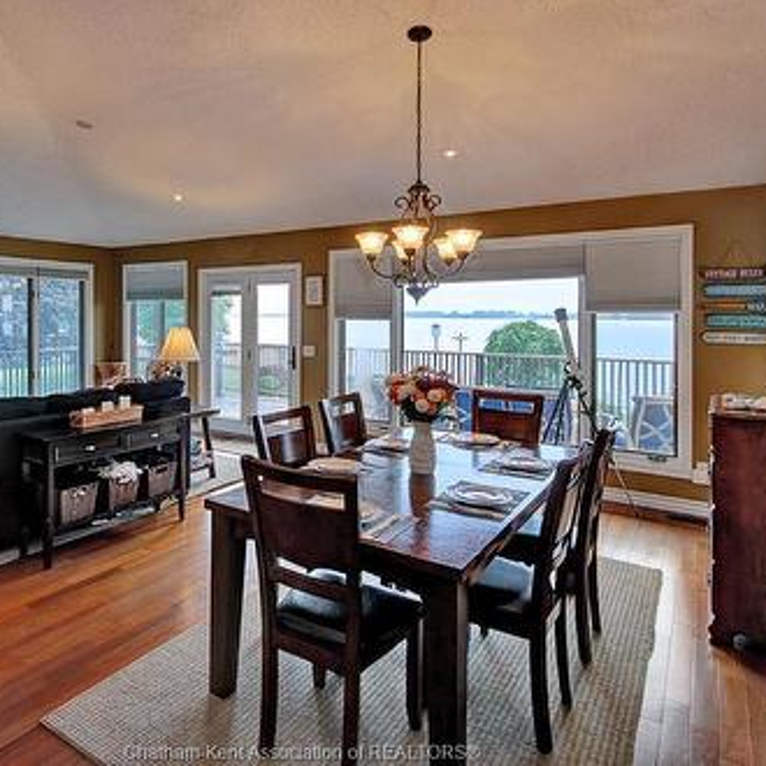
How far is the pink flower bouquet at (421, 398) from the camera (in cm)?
271.7
